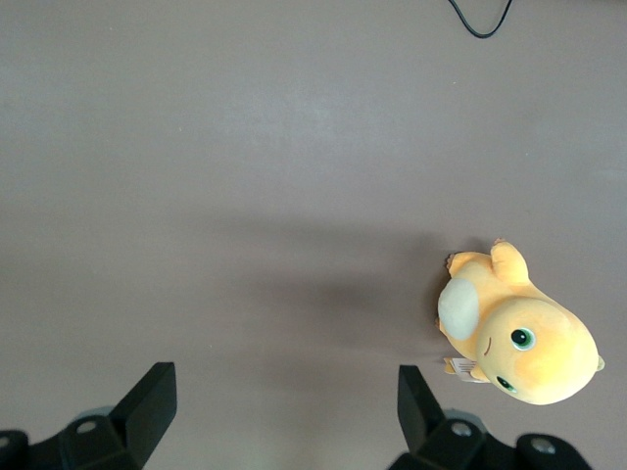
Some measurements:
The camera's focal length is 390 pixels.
Prompt: I need to know: is pixel 297,296 nearer the camera than pixel 542,329 is?
Response: No

Prompt: Pixel 114,202 is further than pixel 512,357 by how much in metres?
Response: 0.102 meters

Prompt: Does pixel 480,48 fall at a range of less than 0.4 meters from the camera?
Response: No

Prompt: How much distance separates the camera from pixel 124,345 in metres?
Response: 0.610 meters

Prompt: Give me the depth of pixel 336,378. (Unit: metres)
Response: 0.625 meters

